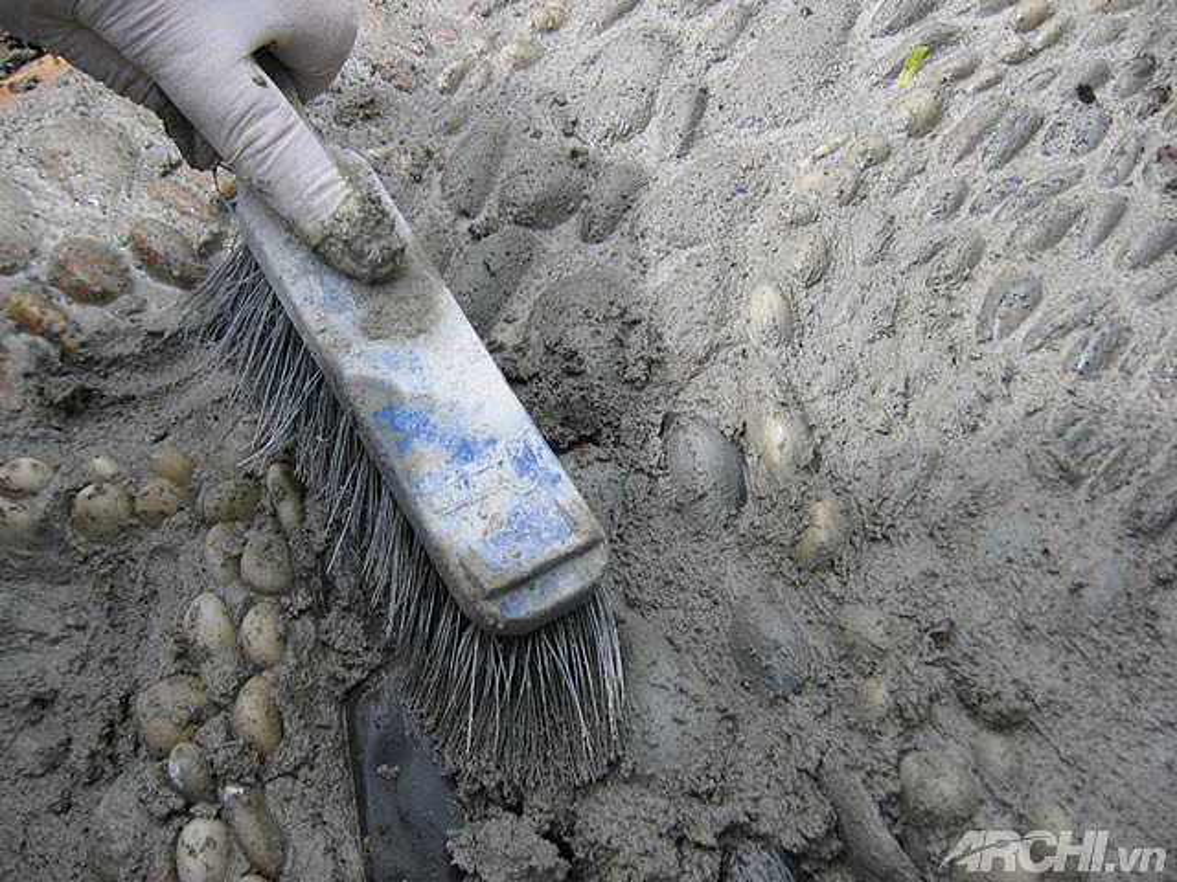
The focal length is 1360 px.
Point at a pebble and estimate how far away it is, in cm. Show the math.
Pixel: (765, 649)
Edges: (751, 601), (780, 697)
Apparent size = √((780 − 751)² + (697 − 601)²) = 100 px
Actual size ≈ 2.8 cm
Distance = focal length × actual size / apparent size = 1360 × 2.8 / 100 = 38.1 cm
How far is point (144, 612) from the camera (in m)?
0.419
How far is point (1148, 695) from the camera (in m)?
0.355
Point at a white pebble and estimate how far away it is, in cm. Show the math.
Pixel: (254, 827)
Edges: (230, 785), (276, 875)
Apparent size = √((276 − 230)² + (875 − 785)²) = 101 px
Actual size ≈ 2.8 cm
Distance = focal length × actual size / apparent size = 1360 × 2.8 / 101 = 37.7 cm
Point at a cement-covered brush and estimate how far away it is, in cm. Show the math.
Pixel: (429, 497)
Edges: (252, 193), (594, 772)
Apparent size = √((594 − 252)² + (772 − 193)²) = 672 px
Actual size ≈ 19.1 cm
Distance = focal length × actual size / apparent size = 1360 × 19.1 / 672 = 38.7 cm
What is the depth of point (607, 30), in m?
0.531
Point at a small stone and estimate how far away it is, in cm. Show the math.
Pixel: (89, 271)
Edges: (50, 260), (129, 283)
Apparent size = √((129 − 50)² + (283 − 260)²) = 82 px
Actual size ≈ 2.9 cm
Distance = focal length × actual size / apparent size = 1360 × 2.9 / 82 = 48.1 cm
